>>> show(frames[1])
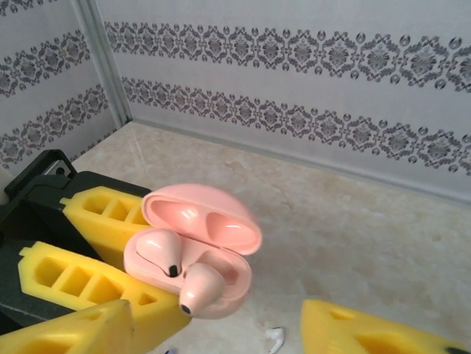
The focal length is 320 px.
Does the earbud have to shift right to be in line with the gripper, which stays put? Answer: Yes.
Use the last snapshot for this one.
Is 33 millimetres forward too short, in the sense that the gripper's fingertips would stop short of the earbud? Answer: No.
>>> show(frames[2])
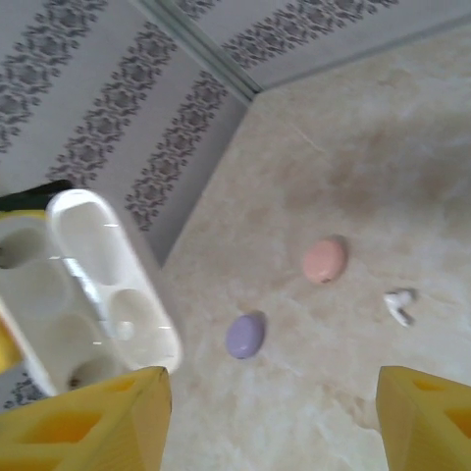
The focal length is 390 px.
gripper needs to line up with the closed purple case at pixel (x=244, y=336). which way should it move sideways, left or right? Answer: Left.
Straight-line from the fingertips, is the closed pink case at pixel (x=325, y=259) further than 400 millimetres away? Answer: No.
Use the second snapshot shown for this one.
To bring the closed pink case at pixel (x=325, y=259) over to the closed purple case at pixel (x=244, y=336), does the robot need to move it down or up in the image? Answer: Down.
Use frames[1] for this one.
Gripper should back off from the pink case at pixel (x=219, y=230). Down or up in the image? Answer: Down.
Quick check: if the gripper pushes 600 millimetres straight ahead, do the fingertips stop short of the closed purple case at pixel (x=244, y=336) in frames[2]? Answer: No.
